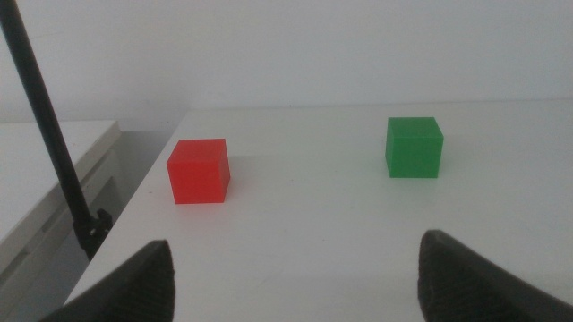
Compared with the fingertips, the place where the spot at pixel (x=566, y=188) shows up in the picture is higher.
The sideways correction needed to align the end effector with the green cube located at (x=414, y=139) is 13.6 cm right.
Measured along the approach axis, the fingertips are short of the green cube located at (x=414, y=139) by 31.8 cm.
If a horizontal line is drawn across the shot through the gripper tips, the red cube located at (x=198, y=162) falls above it.
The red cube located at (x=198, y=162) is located 30.9 cm from the end effector's fingertips.
